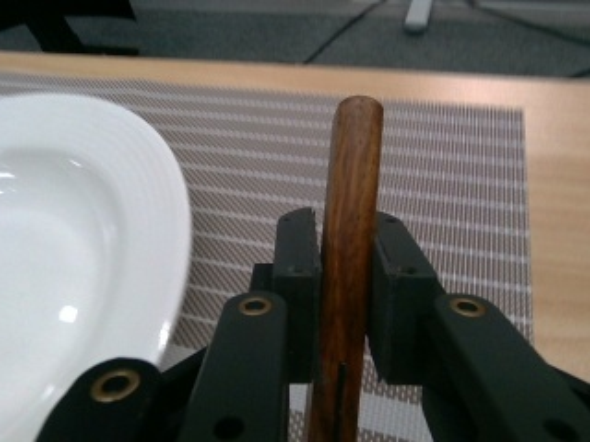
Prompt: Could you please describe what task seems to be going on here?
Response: The gripper seems to be holding a brown wooden utensil or handle above a table set with a white dish.

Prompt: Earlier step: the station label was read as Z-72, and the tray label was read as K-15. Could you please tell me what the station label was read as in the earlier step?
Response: The station label was read as Z-72.

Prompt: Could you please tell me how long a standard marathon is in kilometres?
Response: About 42.2 kilometres.

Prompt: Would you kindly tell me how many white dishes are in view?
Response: One white dish.

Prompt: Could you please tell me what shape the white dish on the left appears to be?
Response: The white dish appears to be round, with a wide rim.

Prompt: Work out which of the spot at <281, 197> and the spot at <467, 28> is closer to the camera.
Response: the spot at <281, 197>

